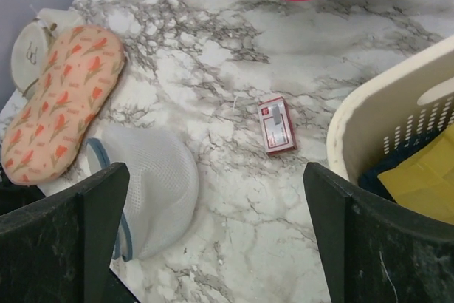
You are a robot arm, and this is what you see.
Does hugging the left side of the frame give less or more clearance from the basket at 412,100 than hugging the right side?
A) less
B) more
-> B
If I push the basket at 412,100 from its left side, will it move toward the centre or away from the centre of the photo?
A) away from the centre
B) toward the centre
-> A
